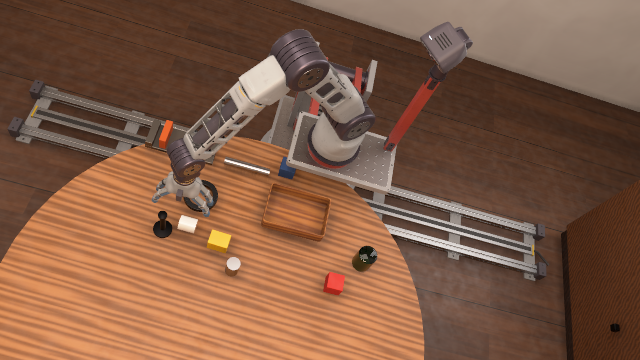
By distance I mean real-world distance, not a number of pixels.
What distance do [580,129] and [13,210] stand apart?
3071mm

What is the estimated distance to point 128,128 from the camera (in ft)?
8.593

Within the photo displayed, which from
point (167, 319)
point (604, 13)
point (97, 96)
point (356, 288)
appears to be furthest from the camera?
point (604, 13)

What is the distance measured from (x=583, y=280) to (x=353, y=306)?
1.495 meters

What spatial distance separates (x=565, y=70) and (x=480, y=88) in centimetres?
54.5

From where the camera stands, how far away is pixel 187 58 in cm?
290.1

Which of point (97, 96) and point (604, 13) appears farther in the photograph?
point (604, 13)

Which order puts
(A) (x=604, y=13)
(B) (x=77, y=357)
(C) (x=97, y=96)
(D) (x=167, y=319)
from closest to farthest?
(B) (x=77, y=357) < (D) (x=167, y=319) < (C) (x=97, y=96) < (A) (x=604, y=13)

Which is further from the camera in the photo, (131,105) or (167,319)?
(131,105)

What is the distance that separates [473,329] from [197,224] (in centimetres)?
150.8

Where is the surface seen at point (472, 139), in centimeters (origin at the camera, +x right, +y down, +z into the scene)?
(85.5, -22.7, 311.5)

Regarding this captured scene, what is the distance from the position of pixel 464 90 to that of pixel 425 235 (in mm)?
1036

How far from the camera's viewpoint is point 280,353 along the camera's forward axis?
5.196 feet

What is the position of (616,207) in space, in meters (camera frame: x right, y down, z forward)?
(1.366, 0.127, 2.559)

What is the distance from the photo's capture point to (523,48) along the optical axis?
3.275 meters

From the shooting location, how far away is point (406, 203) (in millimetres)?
2814

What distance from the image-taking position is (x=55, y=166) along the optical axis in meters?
2.460

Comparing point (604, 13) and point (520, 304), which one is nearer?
point (520, 304)

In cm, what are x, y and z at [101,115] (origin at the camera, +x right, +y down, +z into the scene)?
(-103.3, -30.5, 262.5)

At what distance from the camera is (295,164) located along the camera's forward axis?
1.769 metres

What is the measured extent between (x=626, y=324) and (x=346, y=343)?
1.362m

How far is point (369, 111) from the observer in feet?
5.278

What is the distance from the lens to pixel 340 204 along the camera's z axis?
1.855 metres
